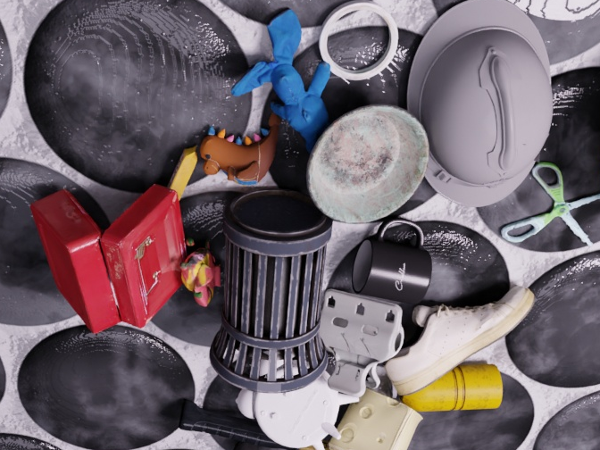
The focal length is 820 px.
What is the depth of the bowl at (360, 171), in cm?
99.8
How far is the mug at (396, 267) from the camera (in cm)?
112.3
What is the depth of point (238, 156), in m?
0.987
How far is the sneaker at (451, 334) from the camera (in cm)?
119.8
